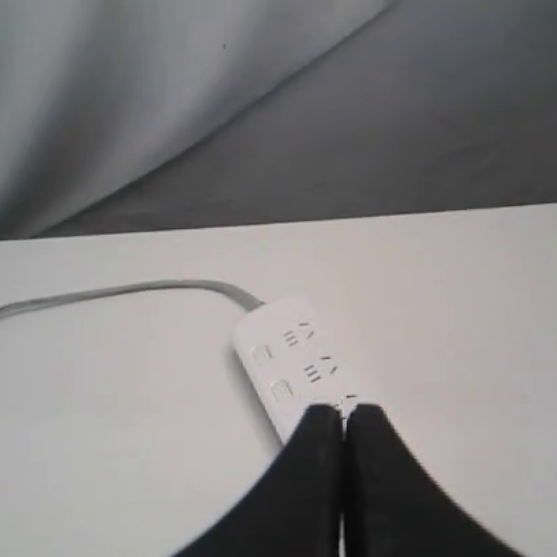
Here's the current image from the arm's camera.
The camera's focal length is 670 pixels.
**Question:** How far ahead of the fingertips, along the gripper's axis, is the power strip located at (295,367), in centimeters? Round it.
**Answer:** 35

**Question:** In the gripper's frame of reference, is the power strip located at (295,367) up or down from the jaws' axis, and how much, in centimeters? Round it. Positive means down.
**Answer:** 15

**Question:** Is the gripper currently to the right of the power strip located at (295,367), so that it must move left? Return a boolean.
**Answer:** True

